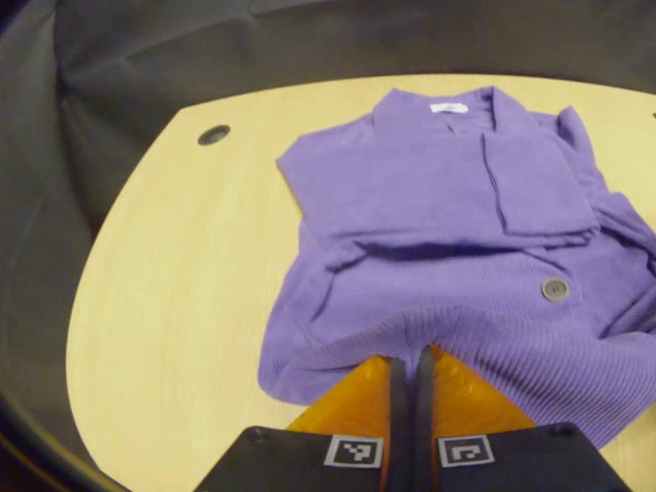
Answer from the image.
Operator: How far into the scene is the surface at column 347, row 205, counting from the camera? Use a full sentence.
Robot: The z-distance from the camera to the surface at column 347, row 205 is 31 centimetres.
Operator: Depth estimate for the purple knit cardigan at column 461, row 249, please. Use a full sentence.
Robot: Relative to the camera, the purple knit cardigan at column 461, row 249 sits at a depth of 27 centimetres.
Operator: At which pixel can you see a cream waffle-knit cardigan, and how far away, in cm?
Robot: This photo doesn't show any cream waffle-knit cardigan.
